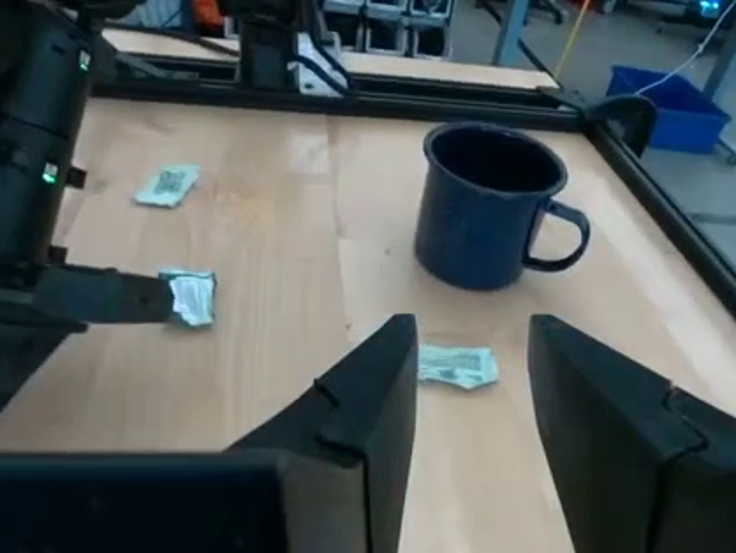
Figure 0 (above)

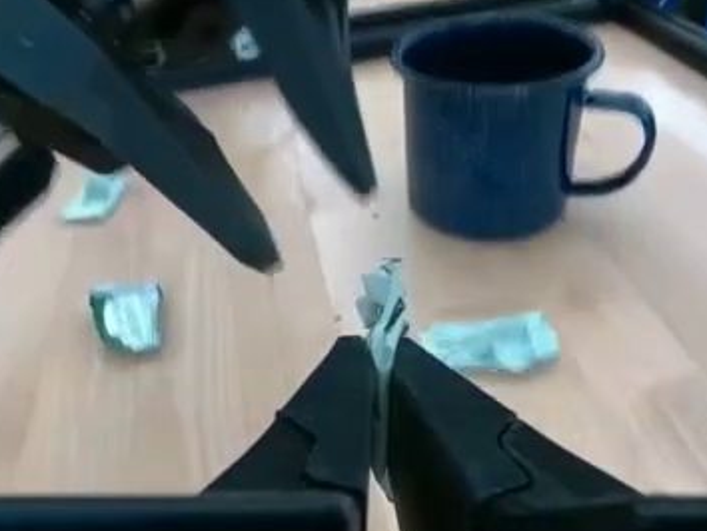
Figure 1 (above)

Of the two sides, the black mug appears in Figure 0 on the right.
